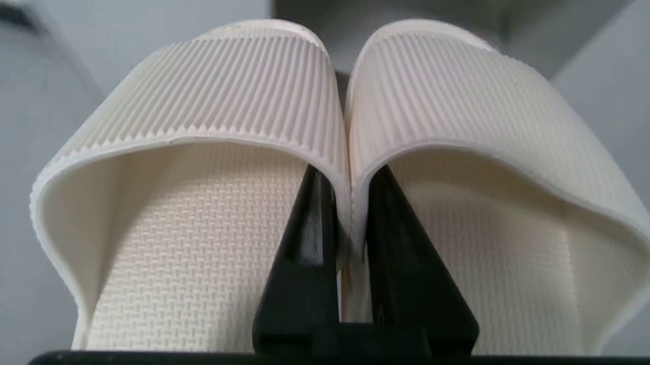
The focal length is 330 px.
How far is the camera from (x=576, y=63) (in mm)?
264

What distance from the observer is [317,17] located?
29.0cm

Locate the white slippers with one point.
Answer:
(203,203)

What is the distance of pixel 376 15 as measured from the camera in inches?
10.75
